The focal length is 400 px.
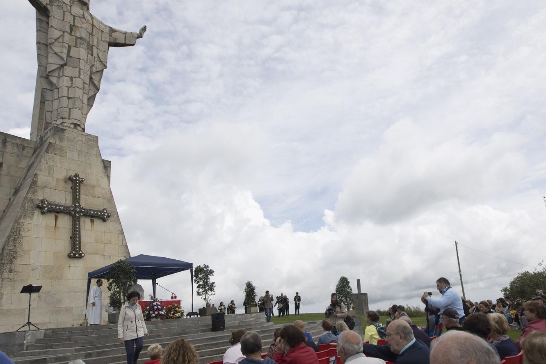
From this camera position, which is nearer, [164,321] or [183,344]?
[183,344]

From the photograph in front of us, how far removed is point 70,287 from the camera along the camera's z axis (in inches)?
563

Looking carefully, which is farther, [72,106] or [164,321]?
[72,106]

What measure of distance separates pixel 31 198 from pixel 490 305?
1610 cm

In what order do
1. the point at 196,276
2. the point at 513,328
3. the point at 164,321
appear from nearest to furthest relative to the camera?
1. the point at 164,321
2. the point at 513,328
3. the point at 196,276

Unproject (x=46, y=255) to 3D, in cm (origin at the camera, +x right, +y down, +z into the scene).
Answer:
(-769, 257, 1419)

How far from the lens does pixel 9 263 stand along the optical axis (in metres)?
13.3

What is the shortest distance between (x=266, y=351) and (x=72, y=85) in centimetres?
1354

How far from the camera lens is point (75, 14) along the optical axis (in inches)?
710

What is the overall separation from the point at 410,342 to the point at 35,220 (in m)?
14.2

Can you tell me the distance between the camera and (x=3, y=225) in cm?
1469

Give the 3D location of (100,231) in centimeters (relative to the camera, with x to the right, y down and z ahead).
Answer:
(-656, 196, 1582)

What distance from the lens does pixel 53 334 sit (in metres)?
10.8

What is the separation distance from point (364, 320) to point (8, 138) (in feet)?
54.8

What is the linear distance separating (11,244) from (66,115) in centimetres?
573

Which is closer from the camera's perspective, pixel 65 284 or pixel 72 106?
pixel 65 284

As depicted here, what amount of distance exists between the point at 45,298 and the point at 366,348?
12.8 meters

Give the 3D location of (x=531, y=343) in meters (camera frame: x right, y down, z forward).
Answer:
(1.51, 0.94, 2.18)

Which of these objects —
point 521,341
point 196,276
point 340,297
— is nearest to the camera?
point 521,341

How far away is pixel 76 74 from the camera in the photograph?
57.1ft

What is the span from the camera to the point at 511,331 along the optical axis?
1371 centimetres

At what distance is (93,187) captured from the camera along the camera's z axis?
16479mm

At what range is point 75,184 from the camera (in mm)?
15848
